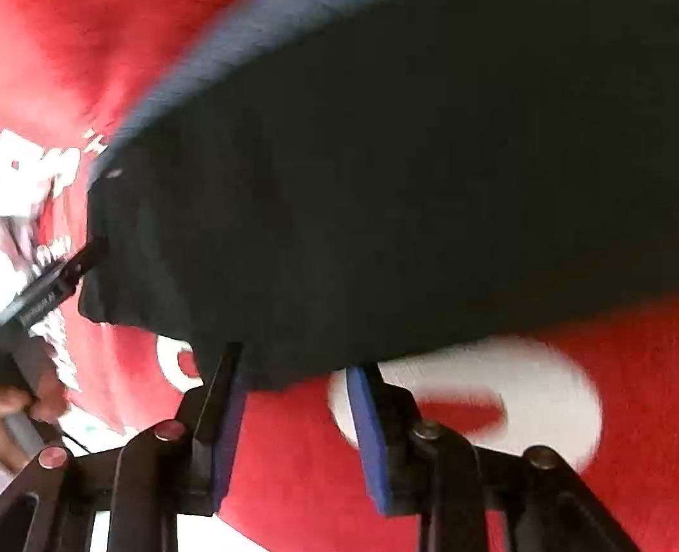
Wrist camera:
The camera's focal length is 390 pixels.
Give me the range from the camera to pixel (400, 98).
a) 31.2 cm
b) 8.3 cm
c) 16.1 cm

c

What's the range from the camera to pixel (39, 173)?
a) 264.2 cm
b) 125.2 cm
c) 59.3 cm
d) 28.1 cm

c

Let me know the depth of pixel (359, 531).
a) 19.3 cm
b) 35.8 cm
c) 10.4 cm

a

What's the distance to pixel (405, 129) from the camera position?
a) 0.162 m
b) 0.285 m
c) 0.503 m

a

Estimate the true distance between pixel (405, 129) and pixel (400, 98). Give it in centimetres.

1.5 cm.

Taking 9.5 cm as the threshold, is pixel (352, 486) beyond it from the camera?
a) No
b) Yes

b

